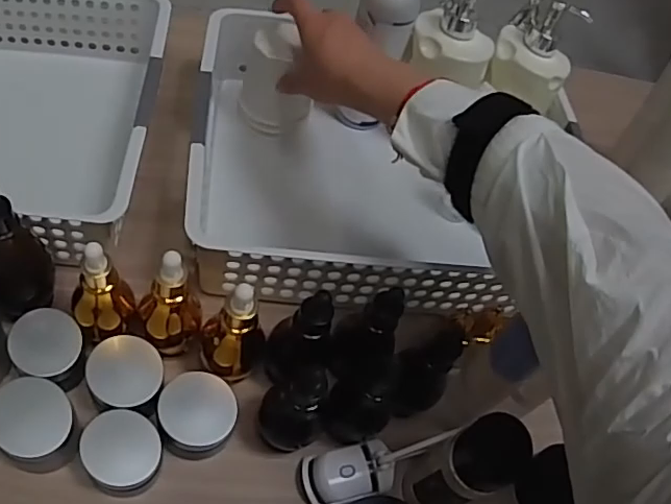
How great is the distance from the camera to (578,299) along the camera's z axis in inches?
10.46

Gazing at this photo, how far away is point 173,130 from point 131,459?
0.295 m

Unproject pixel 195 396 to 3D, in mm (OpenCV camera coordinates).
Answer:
(-85, 92, 392)

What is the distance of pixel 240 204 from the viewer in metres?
0.517

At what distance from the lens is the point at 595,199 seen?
286mm

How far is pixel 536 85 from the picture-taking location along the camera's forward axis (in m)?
0.532

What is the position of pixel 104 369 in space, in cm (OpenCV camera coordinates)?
(-14.5, 7.8, 39.0)

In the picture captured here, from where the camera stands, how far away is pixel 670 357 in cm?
23.6

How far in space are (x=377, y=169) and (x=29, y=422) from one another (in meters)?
0.359

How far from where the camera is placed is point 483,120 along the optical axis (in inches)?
13.30

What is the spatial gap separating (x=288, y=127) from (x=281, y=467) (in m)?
0.288

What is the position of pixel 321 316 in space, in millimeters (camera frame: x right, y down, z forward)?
(-8, 39, 385)

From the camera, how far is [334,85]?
0.419 meters

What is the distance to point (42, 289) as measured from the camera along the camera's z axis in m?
0.414

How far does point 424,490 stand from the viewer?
0.401m
